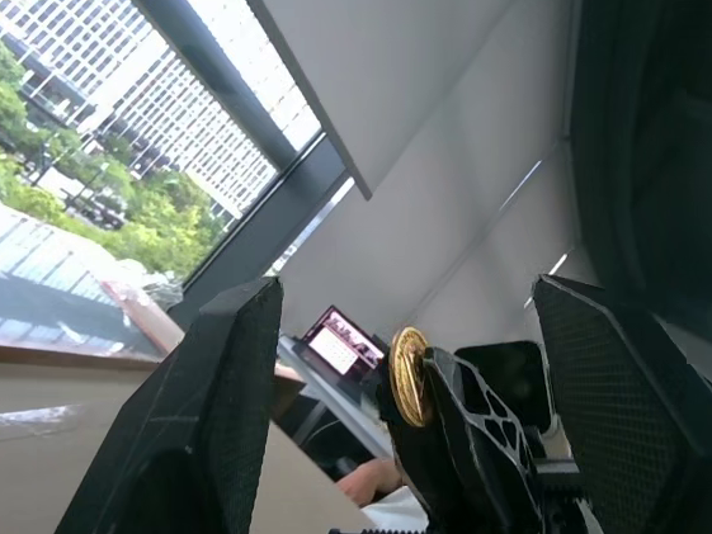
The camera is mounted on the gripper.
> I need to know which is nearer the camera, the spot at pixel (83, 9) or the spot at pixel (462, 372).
The spot at pixel (462, 372)
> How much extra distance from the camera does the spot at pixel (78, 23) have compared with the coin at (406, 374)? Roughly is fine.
137 cm
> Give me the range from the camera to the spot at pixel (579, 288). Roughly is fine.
9 cm
